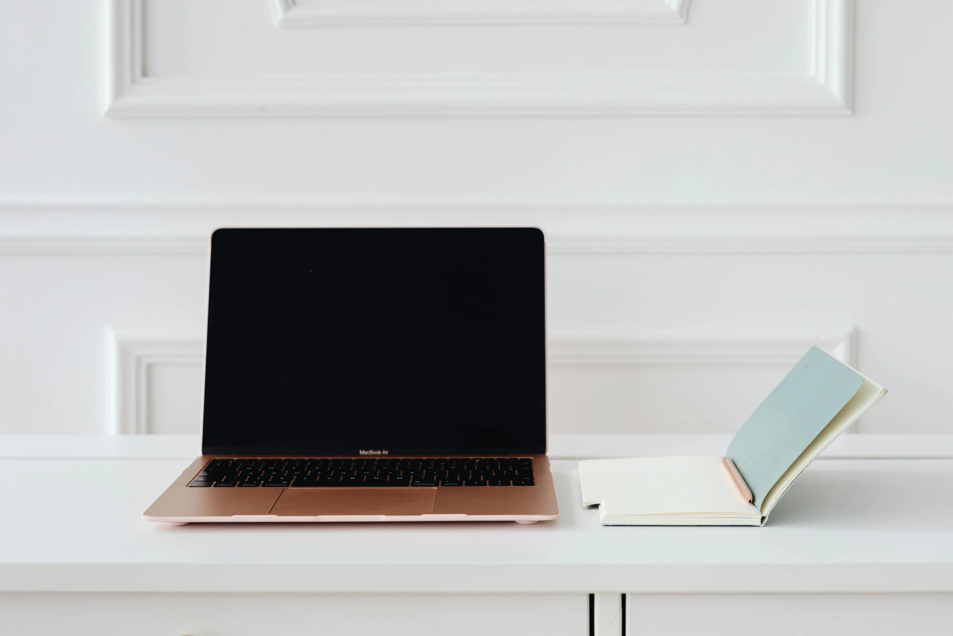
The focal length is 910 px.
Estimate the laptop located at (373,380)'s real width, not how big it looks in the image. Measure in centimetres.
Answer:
31.1
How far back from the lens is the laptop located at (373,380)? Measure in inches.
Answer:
32.4
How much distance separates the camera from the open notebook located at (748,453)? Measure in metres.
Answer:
0.737
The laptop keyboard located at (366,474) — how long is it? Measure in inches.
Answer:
11.1
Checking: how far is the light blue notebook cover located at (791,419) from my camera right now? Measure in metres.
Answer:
0.696
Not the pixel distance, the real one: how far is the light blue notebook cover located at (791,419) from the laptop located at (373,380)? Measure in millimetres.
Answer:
357
